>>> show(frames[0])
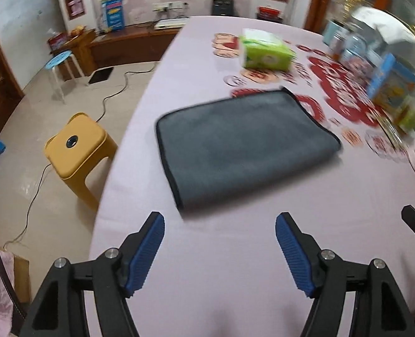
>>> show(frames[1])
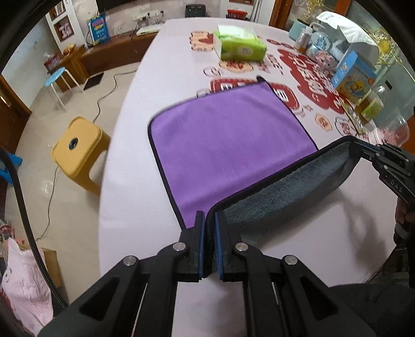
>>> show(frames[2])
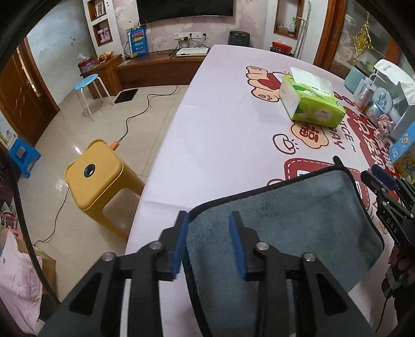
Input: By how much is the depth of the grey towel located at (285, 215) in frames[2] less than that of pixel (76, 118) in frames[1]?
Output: 0.460 meters
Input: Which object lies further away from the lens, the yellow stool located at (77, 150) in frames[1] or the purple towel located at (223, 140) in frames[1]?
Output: the yellow stool
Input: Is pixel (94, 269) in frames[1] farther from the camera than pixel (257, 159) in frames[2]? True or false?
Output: true
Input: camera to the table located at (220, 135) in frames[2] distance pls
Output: around 0.250 meters
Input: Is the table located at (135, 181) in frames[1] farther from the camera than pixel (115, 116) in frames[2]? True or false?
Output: false
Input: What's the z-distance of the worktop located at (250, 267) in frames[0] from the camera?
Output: around 0.218 meters
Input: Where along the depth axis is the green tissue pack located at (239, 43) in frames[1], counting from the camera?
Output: around 0.302 meters
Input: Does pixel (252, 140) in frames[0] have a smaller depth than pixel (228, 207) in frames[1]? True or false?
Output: false
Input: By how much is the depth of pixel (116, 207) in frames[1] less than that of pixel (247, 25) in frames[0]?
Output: 0.427 meters
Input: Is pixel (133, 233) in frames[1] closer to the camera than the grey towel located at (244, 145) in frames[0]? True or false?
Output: true
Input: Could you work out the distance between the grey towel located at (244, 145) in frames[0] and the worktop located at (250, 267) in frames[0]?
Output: around 0.180 meters
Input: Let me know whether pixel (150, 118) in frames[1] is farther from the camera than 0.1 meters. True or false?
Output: true
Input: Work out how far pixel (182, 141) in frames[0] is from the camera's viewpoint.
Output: around 0.299 meters
